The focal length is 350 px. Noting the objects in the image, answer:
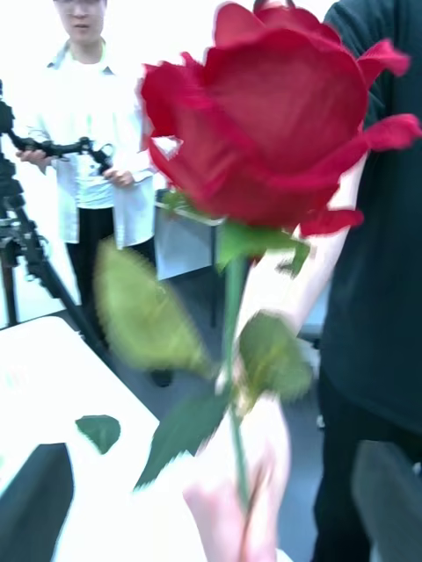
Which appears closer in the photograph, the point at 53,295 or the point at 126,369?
the point at 53,295

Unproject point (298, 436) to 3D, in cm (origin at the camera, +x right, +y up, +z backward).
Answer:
(40.2, -67.9, -150.7)

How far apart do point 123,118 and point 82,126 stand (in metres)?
0.153

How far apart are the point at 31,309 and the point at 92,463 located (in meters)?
1.979

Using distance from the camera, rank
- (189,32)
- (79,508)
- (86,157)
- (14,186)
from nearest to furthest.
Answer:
(79,508)
(14,186)
(86,157)
(189,32)

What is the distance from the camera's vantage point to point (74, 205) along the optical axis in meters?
1.405

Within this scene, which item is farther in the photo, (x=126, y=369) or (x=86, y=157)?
(x=126, y=369)

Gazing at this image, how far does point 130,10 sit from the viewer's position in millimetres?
1832

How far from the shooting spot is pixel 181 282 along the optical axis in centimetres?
285.5

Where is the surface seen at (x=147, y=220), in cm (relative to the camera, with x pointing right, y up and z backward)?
(-25.8, 26.8, -150.5)

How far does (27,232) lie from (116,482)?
27.89 inches

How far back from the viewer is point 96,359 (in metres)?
0.797

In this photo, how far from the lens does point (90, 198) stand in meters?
1.398

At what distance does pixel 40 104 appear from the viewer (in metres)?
1.246

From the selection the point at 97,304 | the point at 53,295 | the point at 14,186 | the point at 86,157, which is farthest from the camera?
the point at 97,304

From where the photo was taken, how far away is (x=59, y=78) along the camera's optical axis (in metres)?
1.210

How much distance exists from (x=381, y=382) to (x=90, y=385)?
553 millimetres

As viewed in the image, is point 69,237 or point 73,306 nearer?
point 73,306

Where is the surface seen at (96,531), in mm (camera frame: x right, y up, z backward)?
(-149, -337, -460)

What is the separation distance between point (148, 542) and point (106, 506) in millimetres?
82

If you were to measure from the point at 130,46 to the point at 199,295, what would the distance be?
1651mm

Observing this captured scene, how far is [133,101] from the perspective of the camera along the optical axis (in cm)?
125.3

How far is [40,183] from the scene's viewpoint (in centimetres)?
200.4
